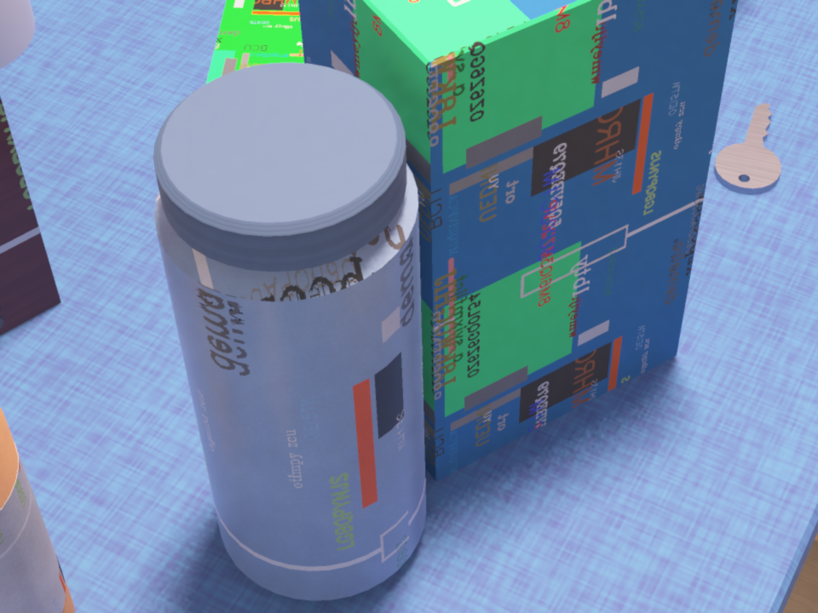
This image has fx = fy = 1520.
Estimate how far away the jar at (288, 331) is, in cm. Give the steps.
Real span ≈ 5.8 cm
Edges: (179, 336), (421, 327)
Apparent span = sqrt((421 - 179)^2 + (336 - 327)^2) = 242 px
Distance from the camera = focal length * real span / apparent span = 1520 * 5.8 / 242 = 36.4 cm
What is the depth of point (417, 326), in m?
0.373
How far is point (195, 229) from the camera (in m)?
0.326
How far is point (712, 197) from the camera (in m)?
0.536
